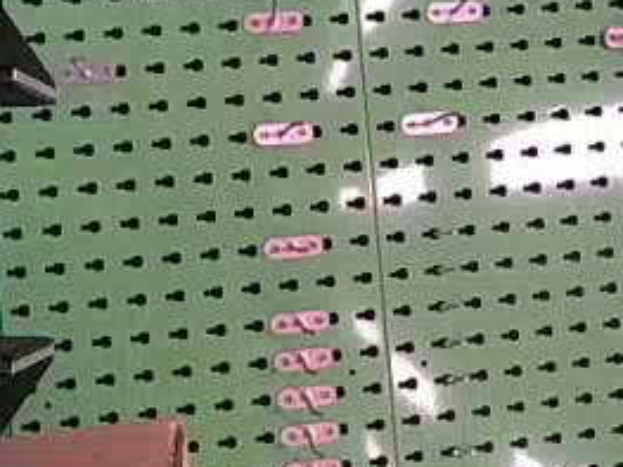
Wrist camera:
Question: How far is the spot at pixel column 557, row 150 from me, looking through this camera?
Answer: 0.826 m or so.

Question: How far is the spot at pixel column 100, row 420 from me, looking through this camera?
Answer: 0.724 m or so.

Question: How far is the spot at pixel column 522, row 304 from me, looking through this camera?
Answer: 0.807 m or so.

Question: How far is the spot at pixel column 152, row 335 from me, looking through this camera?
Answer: 0.726 m or so.

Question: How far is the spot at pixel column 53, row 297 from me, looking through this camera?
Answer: 0.704 m or so.

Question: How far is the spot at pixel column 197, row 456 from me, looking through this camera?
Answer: 0.742 m or so.

